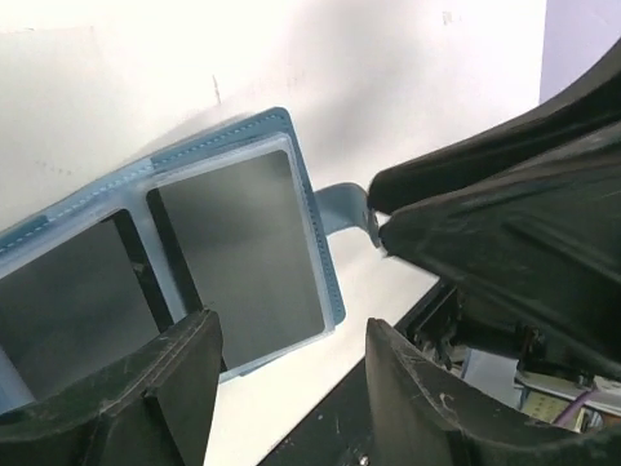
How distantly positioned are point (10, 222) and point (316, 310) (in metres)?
0.117

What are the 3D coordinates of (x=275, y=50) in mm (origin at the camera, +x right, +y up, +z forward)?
(-16, 82, 232)

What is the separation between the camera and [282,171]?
193 millimetres

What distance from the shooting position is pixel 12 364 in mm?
142

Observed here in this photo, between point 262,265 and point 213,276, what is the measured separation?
20 mm

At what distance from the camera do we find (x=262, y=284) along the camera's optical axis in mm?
198

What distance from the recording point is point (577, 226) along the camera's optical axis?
0.137m

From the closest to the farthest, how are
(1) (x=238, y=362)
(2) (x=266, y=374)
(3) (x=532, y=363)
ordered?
1. (1) (x=238, y=362)
2. (2) (x=266, y=374)
3. (3) (x=532, y=363)

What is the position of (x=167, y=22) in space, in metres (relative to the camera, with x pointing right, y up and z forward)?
(-0.052, 0.076, 0.185)

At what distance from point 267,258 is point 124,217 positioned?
56mm

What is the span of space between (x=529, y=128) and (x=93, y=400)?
155 millimetres

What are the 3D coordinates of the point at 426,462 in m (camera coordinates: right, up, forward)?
(0.016, -0.031, 0.066)

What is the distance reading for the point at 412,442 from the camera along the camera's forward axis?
0.250 feet

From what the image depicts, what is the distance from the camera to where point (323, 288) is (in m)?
0.211

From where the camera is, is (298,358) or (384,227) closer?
(384,227)

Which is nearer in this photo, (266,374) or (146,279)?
(146,279)

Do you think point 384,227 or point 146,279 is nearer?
point 384,227

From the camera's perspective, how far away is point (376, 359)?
11.6 cm

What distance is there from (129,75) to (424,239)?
115 millimetres

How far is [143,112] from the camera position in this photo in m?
0.181

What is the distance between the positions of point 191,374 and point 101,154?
95mm

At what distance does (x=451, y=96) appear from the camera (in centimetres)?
39.8

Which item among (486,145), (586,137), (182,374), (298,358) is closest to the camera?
(182,374)
